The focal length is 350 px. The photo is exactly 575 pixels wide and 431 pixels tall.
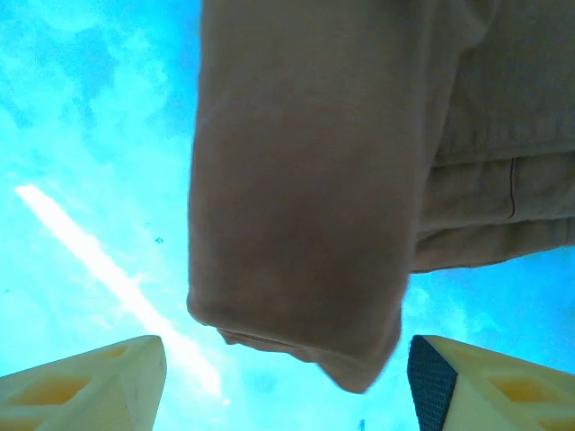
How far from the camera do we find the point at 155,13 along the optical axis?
0.557ft

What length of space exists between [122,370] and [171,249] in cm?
12.5

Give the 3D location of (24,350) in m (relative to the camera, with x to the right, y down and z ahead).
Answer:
(-0.144, 0.072, 0.191)

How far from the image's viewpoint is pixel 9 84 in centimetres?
16.6

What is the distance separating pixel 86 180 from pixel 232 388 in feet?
0.477

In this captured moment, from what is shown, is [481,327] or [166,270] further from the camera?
[481,327]

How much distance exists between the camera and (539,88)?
7.05 inches

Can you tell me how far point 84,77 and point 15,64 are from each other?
1.17 inches

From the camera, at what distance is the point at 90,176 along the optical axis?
17.9cm

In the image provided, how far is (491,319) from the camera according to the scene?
0.233m

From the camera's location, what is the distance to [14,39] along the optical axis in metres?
0.163

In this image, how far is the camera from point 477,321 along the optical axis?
232mm

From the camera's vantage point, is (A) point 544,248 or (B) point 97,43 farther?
(A) point 544,248

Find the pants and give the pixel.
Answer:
(305, 197)

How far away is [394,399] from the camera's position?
0.233m

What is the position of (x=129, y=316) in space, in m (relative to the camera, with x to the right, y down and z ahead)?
(-0.088, 0.054, 0.196)
